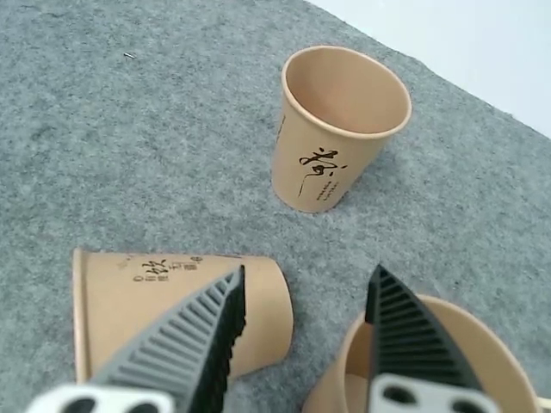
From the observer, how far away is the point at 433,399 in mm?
74

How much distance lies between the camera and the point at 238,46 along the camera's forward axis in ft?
1.21

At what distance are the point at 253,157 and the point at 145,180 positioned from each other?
0.08 m

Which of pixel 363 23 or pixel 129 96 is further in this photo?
pixel 363 23

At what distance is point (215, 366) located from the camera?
0.311ft

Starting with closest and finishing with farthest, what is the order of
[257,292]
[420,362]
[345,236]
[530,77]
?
[420,362] < [257,292] < [345,236] < [530,77]

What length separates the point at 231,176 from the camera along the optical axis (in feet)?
0.91

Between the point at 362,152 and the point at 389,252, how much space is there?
95 millimetres

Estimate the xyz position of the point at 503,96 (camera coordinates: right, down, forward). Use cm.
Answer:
(24.0, -10.9, 40.1)

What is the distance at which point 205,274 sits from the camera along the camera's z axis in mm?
180

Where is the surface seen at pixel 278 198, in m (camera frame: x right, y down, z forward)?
(0.007, -0.003, 0.268)

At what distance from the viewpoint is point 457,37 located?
1.262ft

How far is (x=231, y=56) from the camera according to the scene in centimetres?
35.7

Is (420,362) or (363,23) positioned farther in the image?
(363,23)

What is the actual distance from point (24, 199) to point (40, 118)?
0.218 feet

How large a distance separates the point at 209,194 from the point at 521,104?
0.34 metres

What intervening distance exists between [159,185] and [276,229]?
0.08m

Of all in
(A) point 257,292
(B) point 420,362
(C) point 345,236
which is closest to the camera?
(B) point 420,362

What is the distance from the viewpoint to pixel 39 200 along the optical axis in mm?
238

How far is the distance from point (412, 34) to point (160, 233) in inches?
13.31

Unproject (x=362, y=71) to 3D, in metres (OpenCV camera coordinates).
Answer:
(0.058, -0.081, 0.242)

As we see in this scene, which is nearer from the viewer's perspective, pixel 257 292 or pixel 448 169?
pixel 257 292

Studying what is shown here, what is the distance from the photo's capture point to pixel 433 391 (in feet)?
0.25
